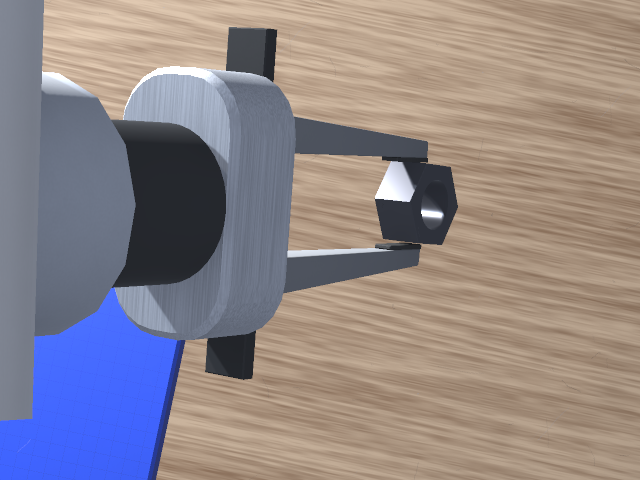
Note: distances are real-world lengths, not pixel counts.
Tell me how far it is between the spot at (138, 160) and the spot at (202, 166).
2.9 cm
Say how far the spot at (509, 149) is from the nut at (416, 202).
94.9 cm
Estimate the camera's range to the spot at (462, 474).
154.3 cm
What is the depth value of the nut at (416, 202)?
63.4 cm
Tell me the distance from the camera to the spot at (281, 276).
53.8 cm
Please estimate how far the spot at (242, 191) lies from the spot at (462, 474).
106.7 cm
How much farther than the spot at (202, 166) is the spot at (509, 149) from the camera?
106.4 cm
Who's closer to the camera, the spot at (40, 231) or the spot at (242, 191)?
the spot at (40, 231)
